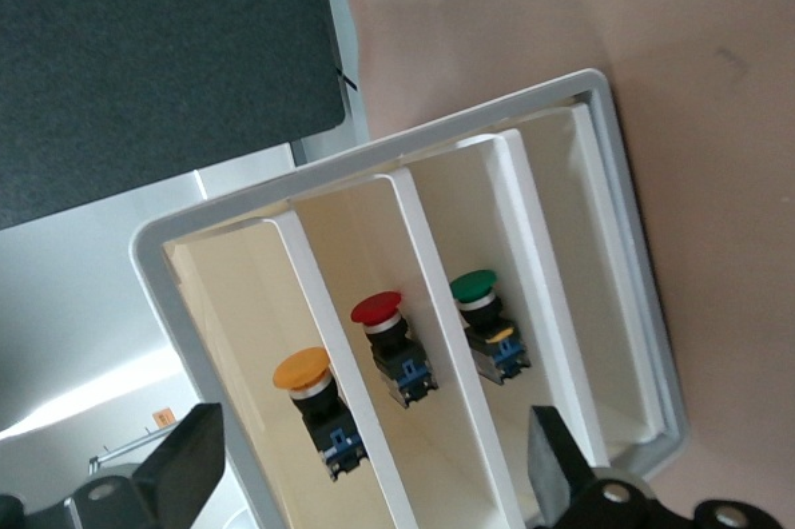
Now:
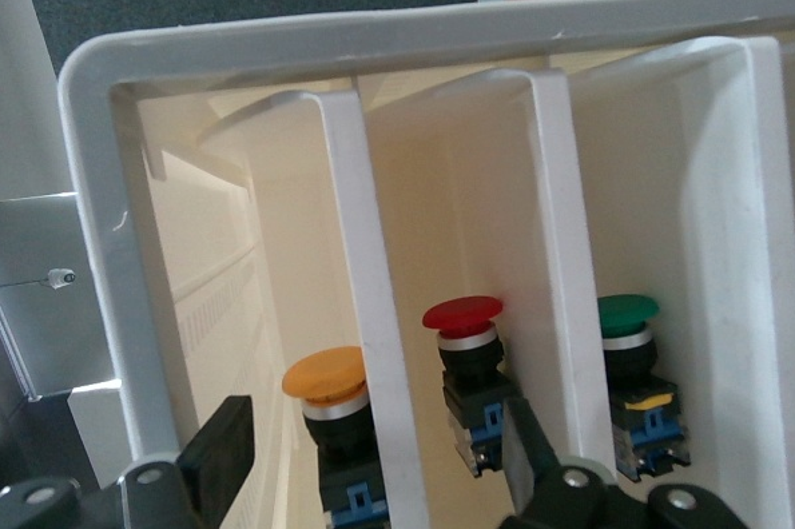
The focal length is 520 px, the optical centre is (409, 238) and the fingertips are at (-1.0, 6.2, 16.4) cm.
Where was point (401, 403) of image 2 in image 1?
[355, 377]
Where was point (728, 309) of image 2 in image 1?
[527, 276]
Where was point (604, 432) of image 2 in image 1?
[469, 362]
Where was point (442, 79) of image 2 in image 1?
[338, 184]
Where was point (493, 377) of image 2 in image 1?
[404, 343]
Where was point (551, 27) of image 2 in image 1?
[395, 152]
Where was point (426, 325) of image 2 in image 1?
[354, 320]
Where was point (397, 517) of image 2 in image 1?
[367, 442]
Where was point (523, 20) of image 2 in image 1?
[379, 152]
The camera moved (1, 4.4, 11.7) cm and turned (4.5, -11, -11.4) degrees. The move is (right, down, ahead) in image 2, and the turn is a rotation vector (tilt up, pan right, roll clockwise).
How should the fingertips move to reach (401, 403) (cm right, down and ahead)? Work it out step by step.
In image 1: (355, 377)
Lens distortion: small
Without the rotation = (355, 377) rotated by (-4.5, 11, 11.4) degrees = (423, 417)
Shift in x = 423 - 401 = 22 px
Pixels from centre = 423 - 409 = 14 px
Depth = (focal length * move right - pixels from centre * move ahead) / shift = (520 * 1 - 14 * 11.7) / 22 = (520 - 163.8) / 22 = 356.2 / 22 = 16.2 cm
Right of the camera = (x - centre x) * depth / focal length = (401 - 409) * 16.2 / 520 = -0.2 cm
Down from the camera = (y - centre y) * depth / focal length = (403 - 238) * 16.2 / 520 = 5.1 cm
Offset = (right, down, depth) - fingertips = (-0.2, 5.1, 16.2) - (-1.0, 6.2, 16.4) = (0.8, -1.1, -0.2) cm
If I closed now, would that point be between the fingertips? maybe
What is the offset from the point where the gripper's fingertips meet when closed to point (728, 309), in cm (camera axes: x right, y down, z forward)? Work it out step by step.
In image 1: (527, 276)
Lens distortion: small
Without the rotation = (527, 276) rotated by (-4.5, 11, 11.4) degrees = (624, 356)
Shift in x = 624 - 728 = -104 px
Pixels from centre = 624 - 409 = 215 px
Depth = (focal length * move right - pixels from centre * move ahead) / shift = (520 * 1 - 215 * 11.7) / (-104) = (520 - 2515.5) / (-104) = -1995.5 / (-104) = 19.2 cm
Right of the camera ≈ 12.0 cm
Down from the camera ≈ 2.7 cm
Offset = (right, down, depth) - fingertips = (12.0, 2.7, 19.2) - (-1.0, 6.2, 16.4) = (13.0, -3.5, 2.8) cm
If I closed now, would that point be between the fingertips? no
